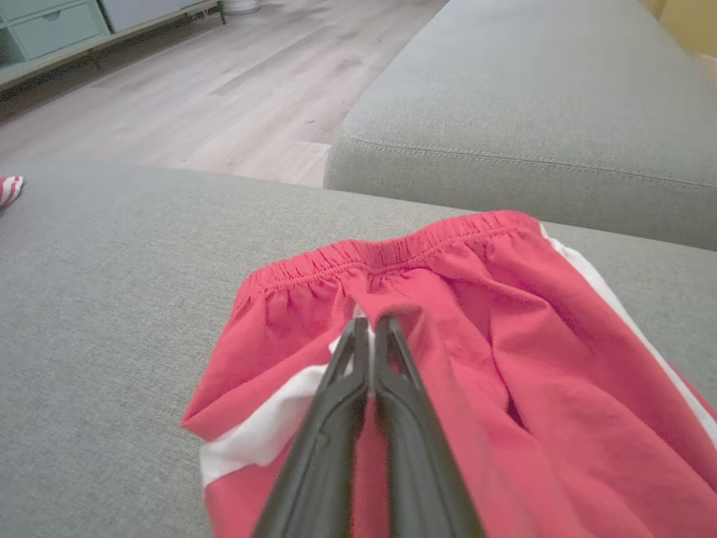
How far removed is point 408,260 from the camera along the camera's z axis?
190mm

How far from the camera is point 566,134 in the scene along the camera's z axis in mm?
436

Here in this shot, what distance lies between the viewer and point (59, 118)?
63.17 inches

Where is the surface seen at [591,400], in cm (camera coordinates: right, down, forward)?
(9.0, 5.1, 13.6)

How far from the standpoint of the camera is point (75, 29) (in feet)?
5.946

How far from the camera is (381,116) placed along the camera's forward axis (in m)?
0.511

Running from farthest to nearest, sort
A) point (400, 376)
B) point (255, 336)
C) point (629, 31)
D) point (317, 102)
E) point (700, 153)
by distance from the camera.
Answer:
1. point (317, 102)
2. point (629, 31)
3. point (700, 153)
4. point (255, 336)
5. point (400, 376)

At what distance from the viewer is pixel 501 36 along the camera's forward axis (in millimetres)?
676

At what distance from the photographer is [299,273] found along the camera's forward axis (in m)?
0.168

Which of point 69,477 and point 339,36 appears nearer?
point 69,477

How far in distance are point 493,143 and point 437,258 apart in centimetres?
32.9

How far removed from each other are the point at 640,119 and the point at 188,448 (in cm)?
56.5

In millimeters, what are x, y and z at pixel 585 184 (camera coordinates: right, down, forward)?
(259, -96, 418)

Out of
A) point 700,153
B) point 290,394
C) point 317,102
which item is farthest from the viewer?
point 317,102

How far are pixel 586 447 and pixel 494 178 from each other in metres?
0.374

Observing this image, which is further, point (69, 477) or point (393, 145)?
point (393, 145)

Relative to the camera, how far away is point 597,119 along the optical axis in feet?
1.459

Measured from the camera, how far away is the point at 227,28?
8.575 feet

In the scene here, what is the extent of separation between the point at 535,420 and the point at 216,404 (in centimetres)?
12.1

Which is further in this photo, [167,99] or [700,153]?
[167,99]

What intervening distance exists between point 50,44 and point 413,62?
77.91 inches

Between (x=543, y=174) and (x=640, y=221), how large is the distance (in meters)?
0.121

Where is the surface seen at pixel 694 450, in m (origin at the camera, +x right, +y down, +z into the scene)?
(0.125, 0.067, 0.124)
